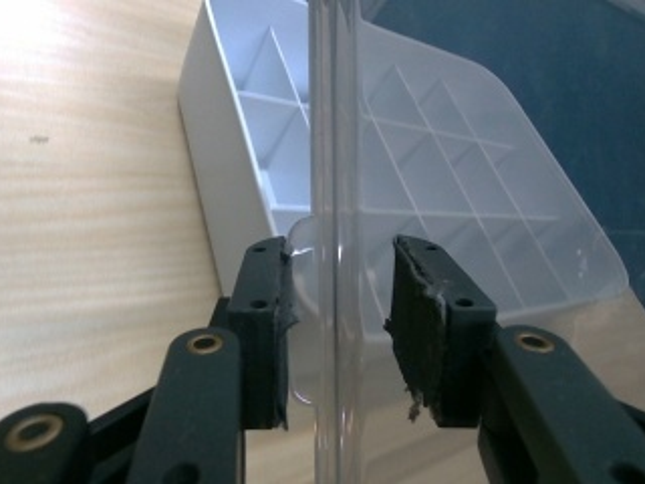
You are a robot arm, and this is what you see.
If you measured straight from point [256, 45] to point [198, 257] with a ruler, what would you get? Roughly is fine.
Roughly 16 cm in a straight line.
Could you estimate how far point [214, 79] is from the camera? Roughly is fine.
Roughly 24 cm.
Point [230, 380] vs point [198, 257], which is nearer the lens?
Point [230, 380].
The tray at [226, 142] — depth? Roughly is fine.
It's 23 cm away.
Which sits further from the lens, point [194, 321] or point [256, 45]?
It's point [256, 45].
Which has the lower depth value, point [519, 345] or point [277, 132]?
Point [519, 345], I think.
